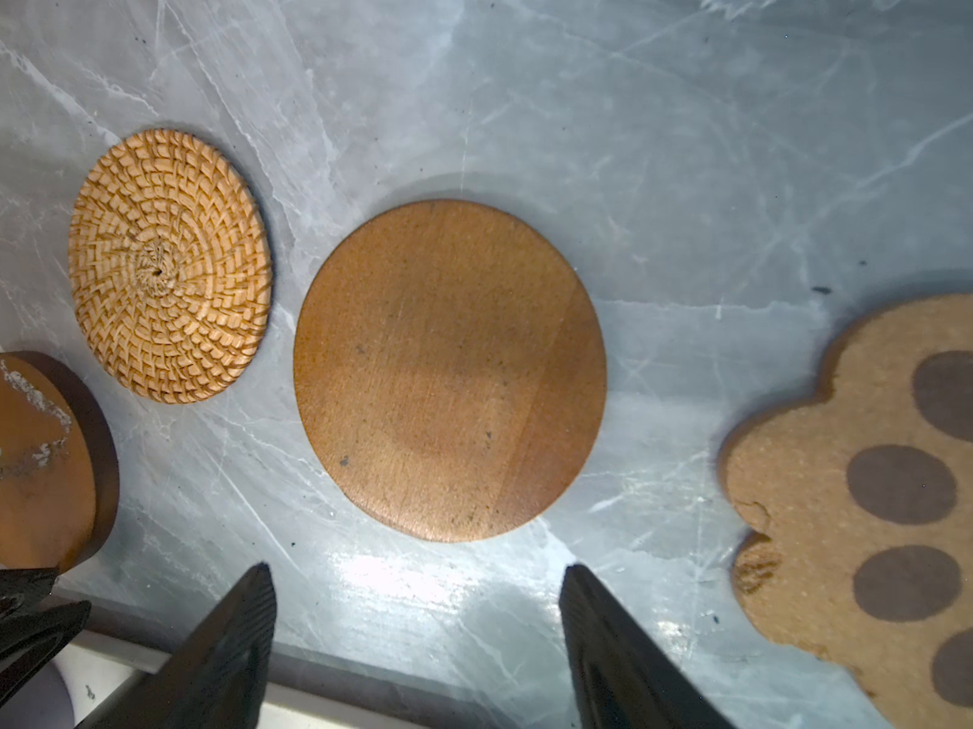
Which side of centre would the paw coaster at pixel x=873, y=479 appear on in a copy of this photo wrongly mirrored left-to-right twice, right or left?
right
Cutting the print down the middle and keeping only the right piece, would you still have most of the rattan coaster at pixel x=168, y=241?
no
